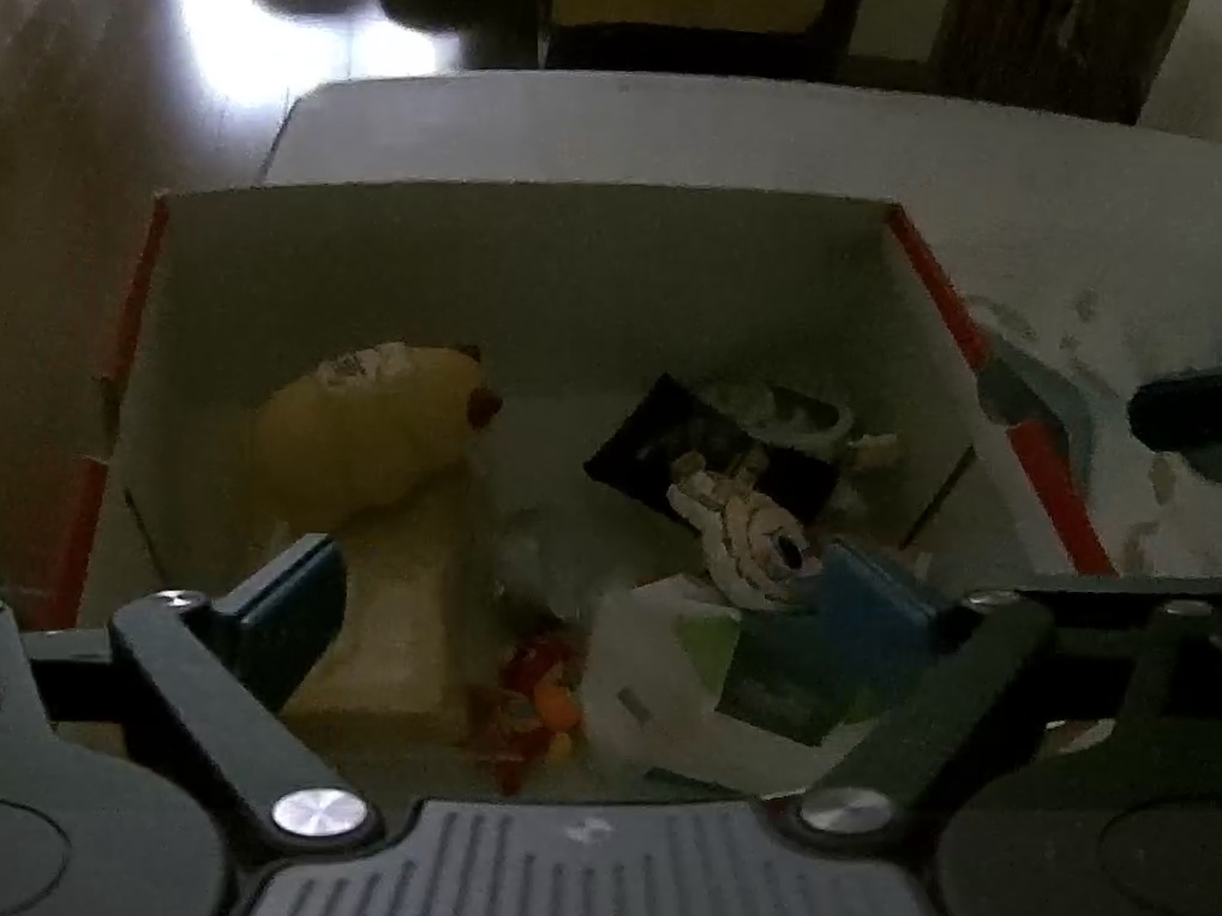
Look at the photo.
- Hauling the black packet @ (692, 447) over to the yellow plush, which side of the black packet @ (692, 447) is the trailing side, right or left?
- right
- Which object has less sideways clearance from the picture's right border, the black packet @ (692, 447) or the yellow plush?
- the black packet
